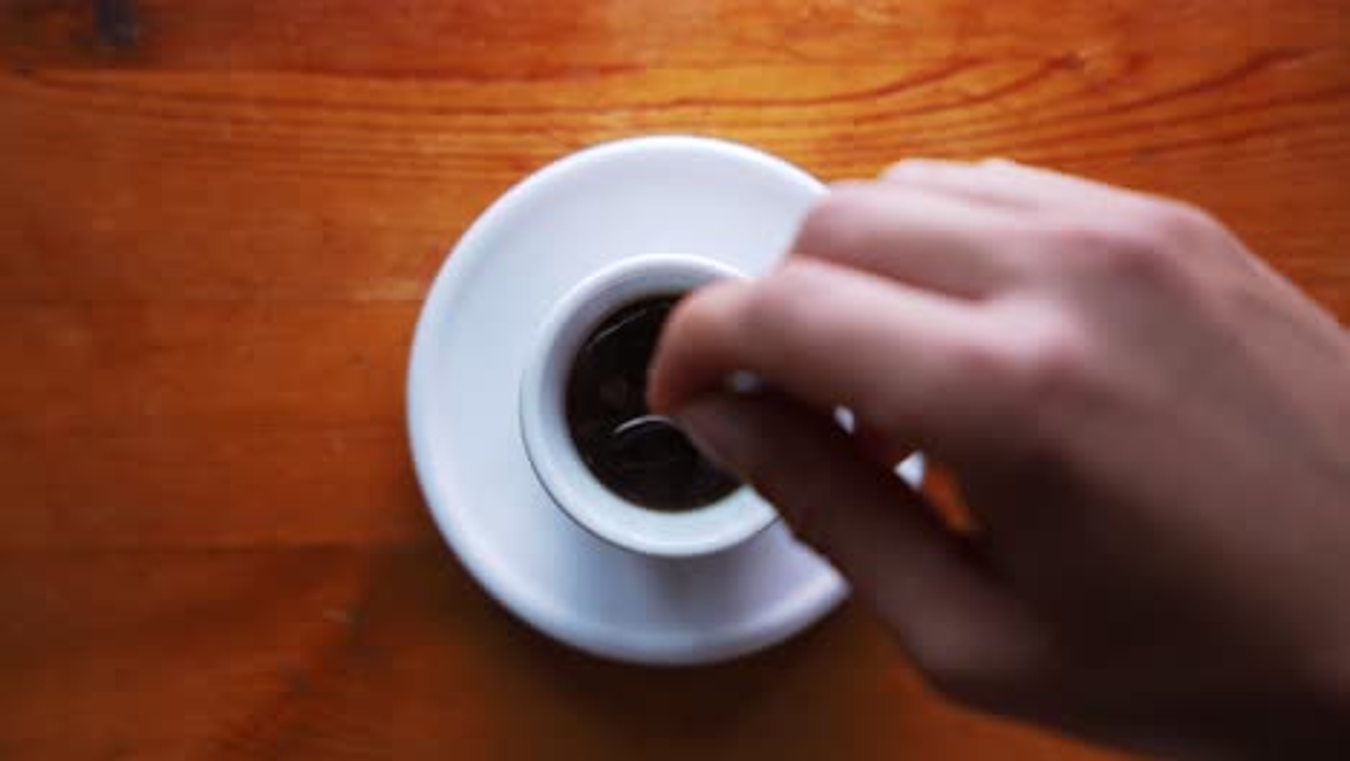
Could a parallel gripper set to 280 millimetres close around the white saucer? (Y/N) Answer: Y
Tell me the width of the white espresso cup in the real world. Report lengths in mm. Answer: 61
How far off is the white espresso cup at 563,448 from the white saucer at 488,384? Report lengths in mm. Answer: 35
